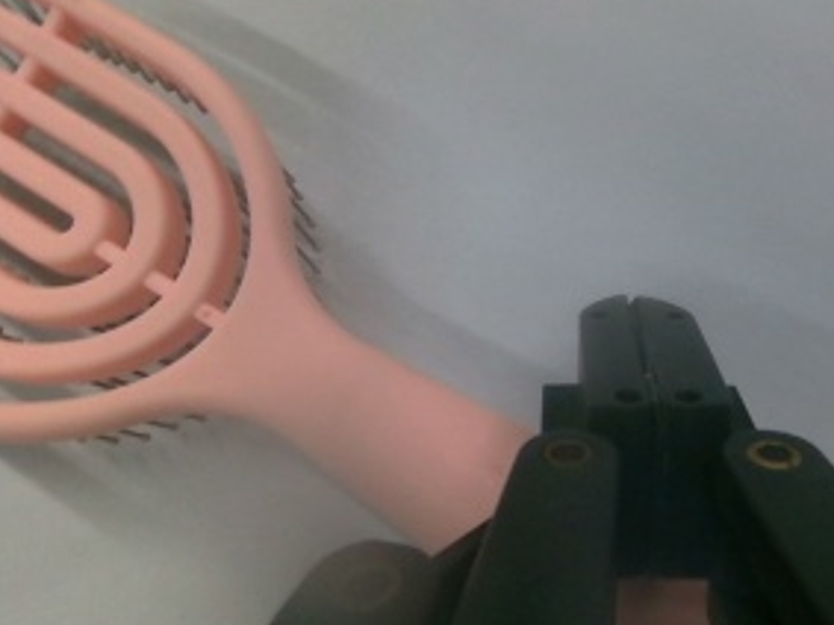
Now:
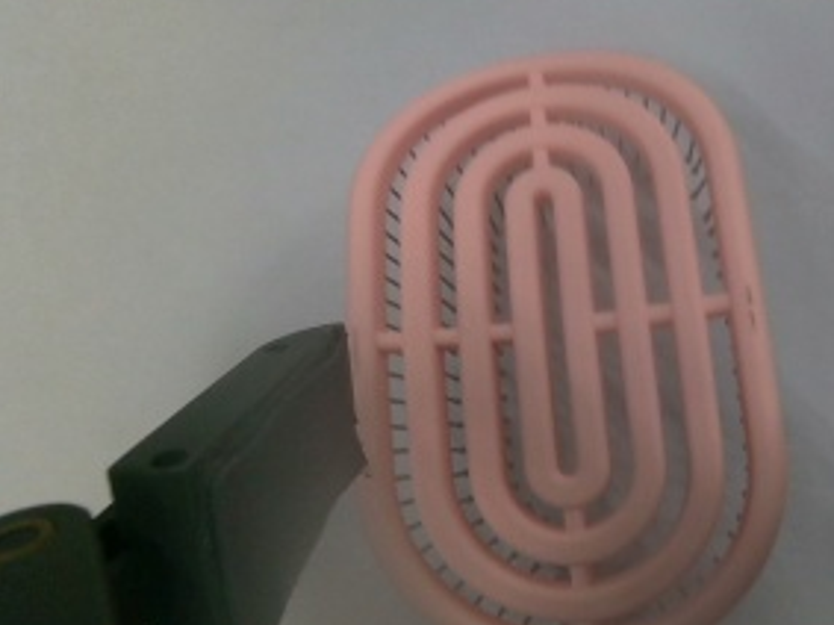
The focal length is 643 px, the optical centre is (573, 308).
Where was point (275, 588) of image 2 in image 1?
on the gripper
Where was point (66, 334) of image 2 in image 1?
out of view
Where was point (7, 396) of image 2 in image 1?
out of view
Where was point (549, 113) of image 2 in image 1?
out of view
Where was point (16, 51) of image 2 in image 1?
out of view
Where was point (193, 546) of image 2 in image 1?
on the gripper
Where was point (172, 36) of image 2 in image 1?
out of view
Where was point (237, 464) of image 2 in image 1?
on the gripper
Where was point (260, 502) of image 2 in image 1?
on the gripper
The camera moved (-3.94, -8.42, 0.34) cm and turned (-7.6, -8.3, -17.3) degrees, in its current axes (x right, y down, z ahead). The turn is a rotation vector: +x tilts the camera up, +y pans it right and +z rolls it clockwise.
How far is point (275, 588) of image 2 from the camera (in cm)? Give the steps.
Same point in image 1: it moves with the camera, so can't triangulate
Depth by eye ≈ 7.0 cm
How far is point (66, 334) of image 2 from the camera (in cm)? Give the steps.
Same point in image 1: out of view, so can't triangulate
Depth by eye ≈ 15.7 cm
